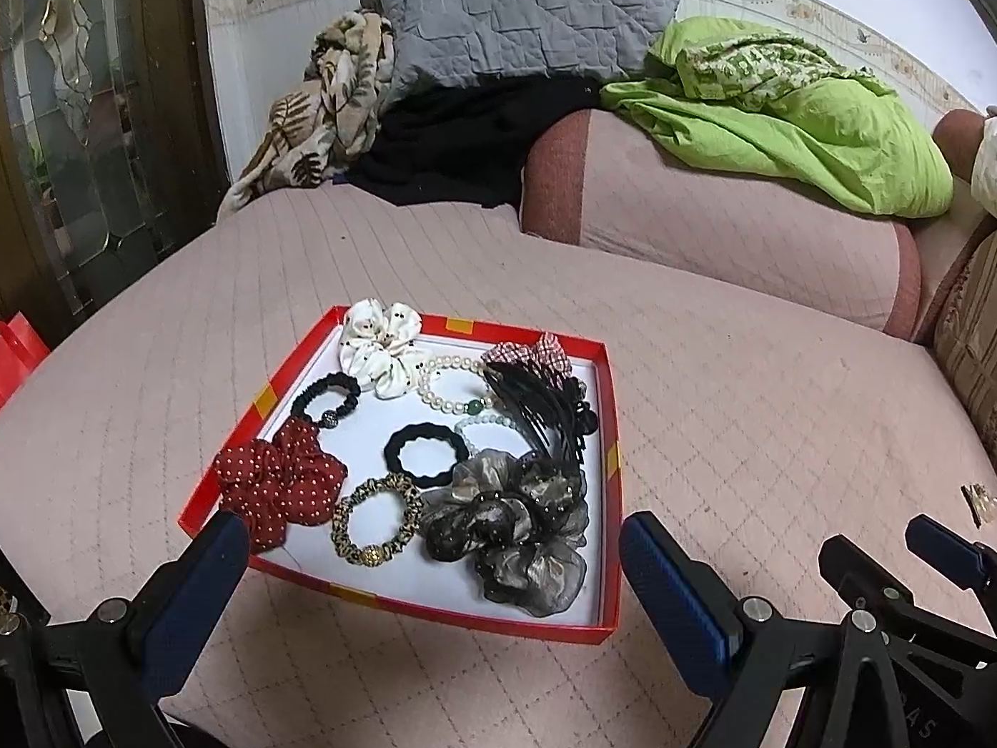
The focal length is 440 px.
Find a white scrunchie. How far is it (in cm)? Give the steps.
Pixel: (377, 352)
Edge pixels: (340, 343), (430, 356)
Size in the image = sqrt((430 - 340)**2 + (356 - 343)**2) = 91 px
Physical size ~ 7.8 cm
Depth = focal length * physical size / size in the image = 440 * 7.8 / 91 = 37.7 cm
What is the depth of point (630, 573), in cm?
9.7
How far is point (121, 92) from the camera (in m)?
0.643
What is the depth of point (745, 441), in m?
0.322
